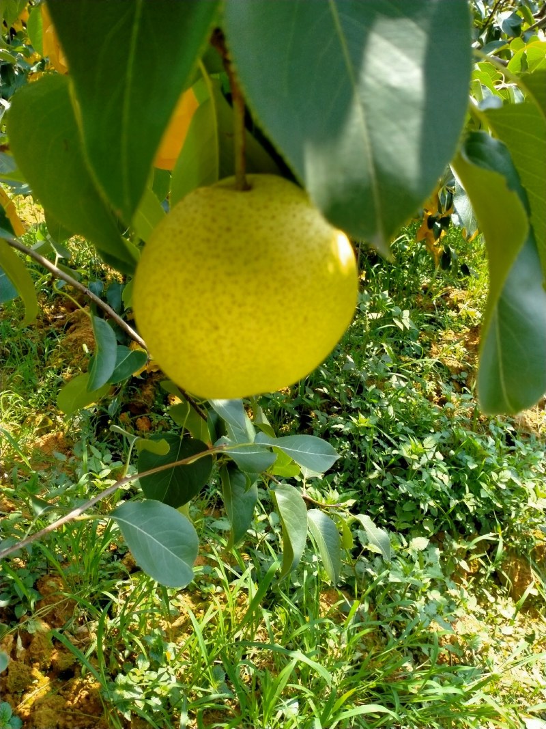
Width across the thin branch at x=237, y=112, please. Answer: approx. 0.003 m
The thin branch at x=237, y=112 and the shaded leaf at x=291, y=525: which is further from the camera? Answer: the shaded leaf
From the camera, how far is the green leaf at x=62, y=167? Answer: approx. 0.331 m
